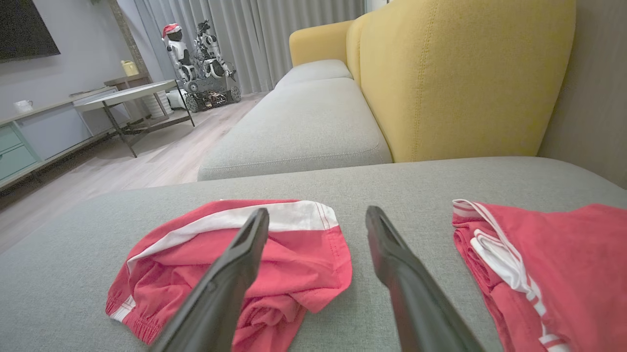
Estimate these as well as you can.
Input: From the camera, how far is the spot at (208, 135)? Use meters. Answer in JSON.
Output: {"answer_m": 2.116}
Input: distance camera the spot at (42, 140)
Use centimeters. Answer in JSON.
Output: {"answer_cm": 174.7}
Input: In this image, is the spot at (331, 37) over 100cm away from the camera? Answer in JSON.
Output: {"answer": true}
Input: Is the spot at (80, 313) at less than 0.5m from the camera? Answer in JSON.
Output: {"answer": true}
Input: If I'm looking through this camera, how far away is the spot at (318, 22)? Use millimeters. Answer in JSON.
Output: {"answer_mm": 3145}
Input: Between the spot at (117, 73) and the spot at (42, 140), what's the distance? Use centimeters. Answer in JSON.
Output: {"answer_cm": 143.6}
